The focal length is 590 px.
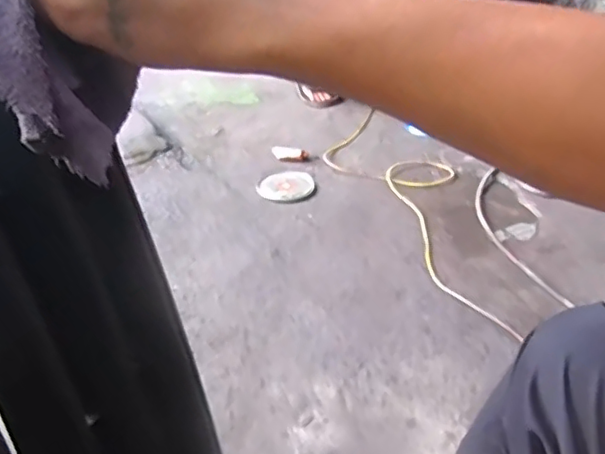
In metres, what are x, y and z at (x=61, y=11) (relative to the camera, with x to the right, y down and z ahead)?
(-0.107, -0.096, 0.262)

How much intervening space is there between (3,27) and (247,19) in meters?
0.106

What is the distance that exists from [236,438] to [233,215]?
63.7 centimetres

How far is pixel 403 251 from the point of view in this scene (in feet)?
4.479

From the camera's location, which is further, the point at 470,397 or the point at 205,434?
the point at 470,397

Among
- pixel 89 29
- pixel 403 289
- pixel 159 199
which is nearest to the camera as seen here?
pixel 89 29

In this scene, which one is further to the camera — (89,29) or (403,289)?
(403,289)

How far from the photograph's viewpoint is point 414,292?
4.143 ft

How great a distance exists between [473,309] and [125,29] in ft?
3.548

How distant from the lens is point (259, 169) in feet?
5.413

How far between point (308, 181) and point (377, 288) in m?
0.440

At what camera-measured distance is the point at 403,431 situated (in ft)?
3.309

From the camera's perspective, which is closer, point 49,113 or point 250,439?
point 49,113

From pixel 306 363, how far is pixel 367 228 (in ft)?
1.421

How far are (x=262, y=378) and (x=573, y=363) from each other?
2.273 feet

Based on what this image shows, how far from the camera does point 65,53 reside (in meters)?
0.290

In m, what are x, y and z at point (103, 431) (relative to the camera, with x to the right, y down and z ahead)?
(-0.117, 0.121, 0.347)

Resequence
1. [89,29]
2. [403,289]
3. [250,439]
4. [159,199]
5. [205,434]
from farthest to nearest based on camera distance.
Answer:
1. [159,199]
2. [403,289]
3. [250,439]
4. [205,434]
5. [89,29]

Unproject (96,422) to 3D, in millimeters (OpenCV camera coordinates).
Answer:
(-120, 114, 343)

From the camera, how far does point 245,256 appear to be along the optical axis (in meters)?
1.366

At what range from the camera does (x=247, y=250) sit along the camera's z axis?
1.383m

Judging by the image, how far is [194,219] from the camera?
1.491 metres

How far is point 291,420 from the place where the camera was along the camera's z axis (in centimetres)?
102.1
